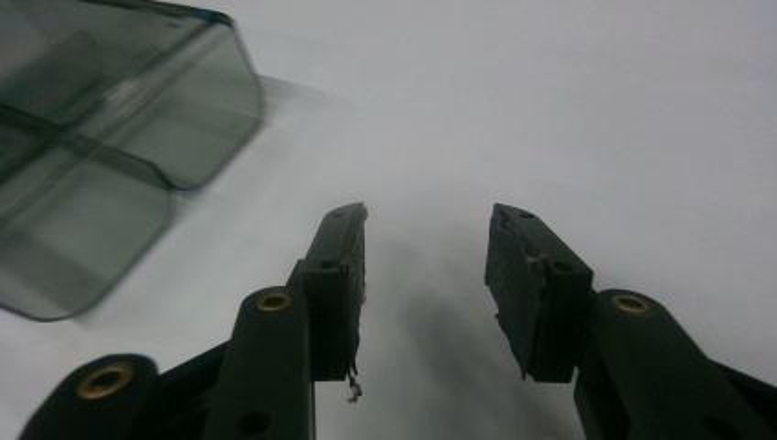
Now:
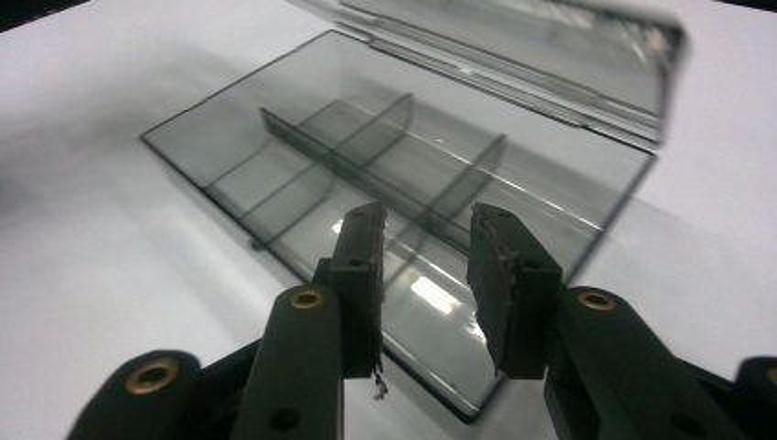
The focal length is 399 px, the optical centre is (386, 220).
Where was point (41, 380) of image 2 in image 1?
out of view
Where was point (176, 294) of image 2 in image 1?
out of view
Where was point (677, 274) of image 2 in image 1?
[321, 139]
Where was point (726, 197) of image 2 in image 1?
[387, 67]
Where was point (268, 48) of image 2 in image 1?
out of view
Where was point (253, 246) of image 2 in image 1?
out of view
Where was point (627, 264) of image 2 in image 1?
[280, 142]
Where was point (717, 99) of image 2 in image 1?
out of view
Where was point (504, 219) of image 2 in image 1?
on the gripper
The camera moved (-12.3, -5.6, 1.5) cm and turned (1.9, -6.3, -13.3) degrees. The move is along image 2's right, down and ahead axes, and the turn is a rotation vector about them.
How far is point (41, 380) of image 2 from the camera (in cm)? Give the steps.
In image 1: out of view, so can't triangulate
Depth by eye ~ 15.9 cm
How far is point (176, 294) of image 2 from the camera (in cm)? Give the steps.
In image 1: out of view, so can't triangulate
Depth by eye ~ 17.8 cm
